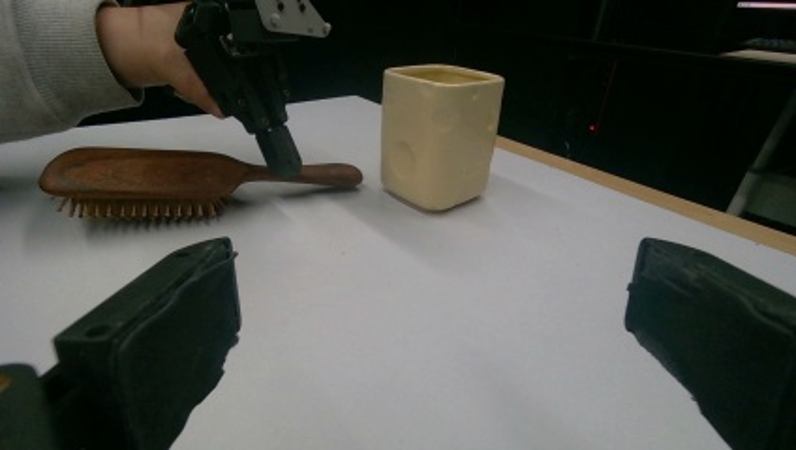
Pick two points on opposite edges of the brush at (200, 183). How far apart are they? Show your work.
Physical size ≈ 5.4 cm
Endpoints: (199, 217), (201, 152)
Apparent size = √((201 - 199)² + (217 - 152)²) = 65 px
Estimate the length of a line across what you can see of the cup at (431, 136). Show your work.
Physical size ≈ 9.6 cm
Endpoints: (382, 130), (492, 144)
Apparent size = √((492 - 382)² + (144 - 130)²) = 111 px
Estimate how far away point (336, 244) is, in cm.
30.9
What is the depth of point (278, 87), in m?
0.327
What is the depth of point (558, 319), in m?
0.250
